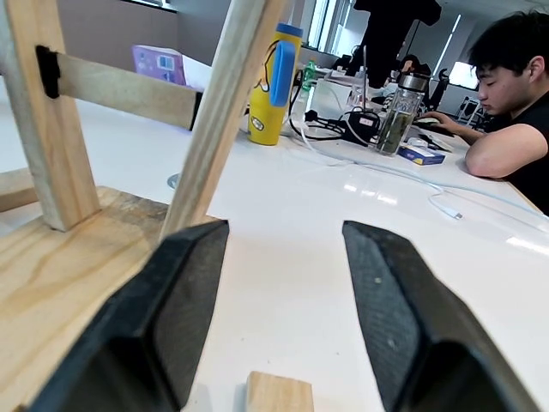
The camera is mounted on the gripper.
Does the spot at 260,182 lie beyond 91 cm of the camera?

No

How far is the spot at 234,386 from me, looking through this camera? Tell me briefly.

Roughly 15.6 cm.

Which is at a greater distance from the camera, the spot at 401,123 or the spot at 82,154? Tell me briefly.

That's the spot at 401,123.

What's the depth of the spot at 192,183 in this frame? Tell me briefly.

Approximately 17.2 cm.

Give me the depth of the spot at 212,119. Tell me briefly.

Estimated at 15.4 cm.

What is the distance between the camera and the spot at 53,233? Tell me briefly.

Somewhere near 19.5 cm.

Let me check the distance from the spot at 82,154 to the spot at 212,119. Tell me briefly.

They're about 12.2 cm apart.

